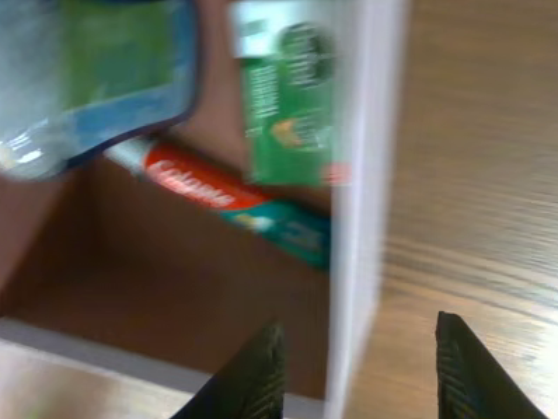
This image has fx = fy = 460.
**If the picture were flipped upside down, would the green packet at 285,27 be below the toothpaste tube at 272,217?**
yes

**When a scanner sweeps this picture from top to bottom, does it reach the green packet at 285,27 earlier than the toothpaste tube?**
yes

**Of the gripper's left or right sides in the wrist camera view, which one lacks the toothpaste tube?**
right

